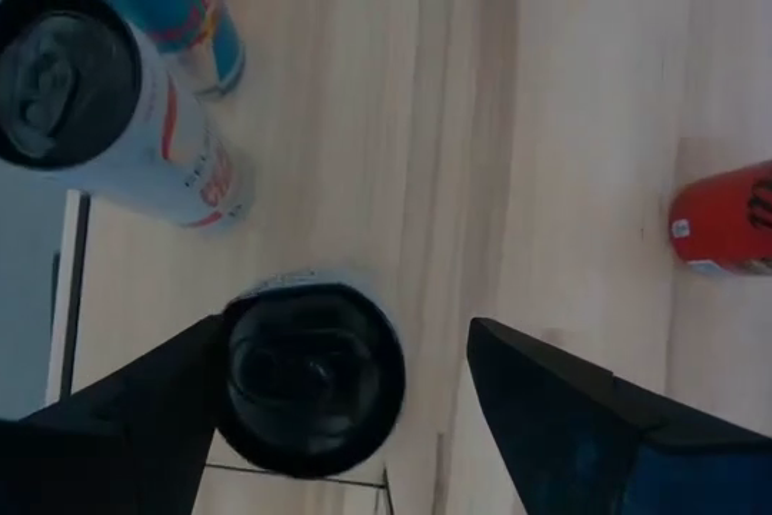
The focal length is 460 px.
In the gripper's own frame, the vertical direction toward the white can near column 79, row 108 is up.
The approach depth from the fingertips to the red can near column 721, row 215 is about 15.7 cm.
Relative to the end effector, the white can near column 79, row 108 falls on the left.
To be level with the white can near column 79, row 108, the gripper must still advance 4.2 cm.
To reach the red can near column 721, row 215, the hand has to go right.
